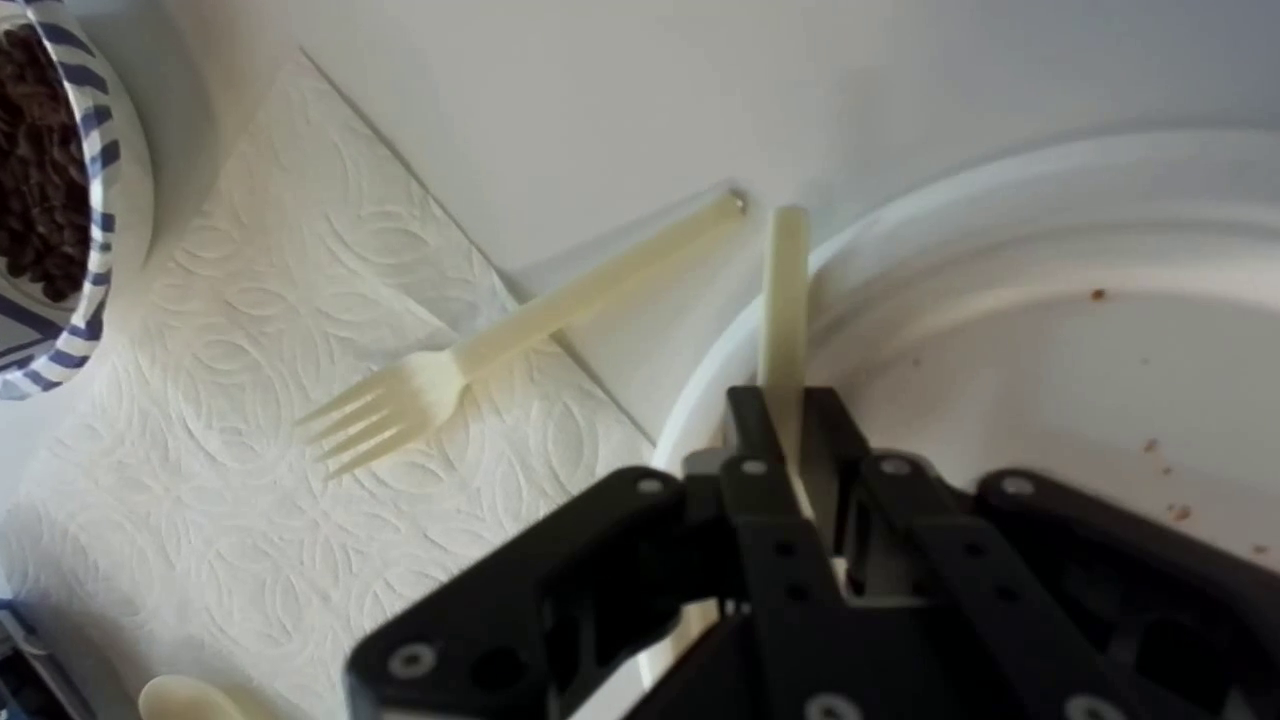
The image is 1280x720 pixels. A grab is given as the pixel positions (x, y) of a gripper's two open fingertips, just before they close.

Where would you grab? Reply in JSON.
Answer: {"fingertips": [[301, 437], [378, 422]]}

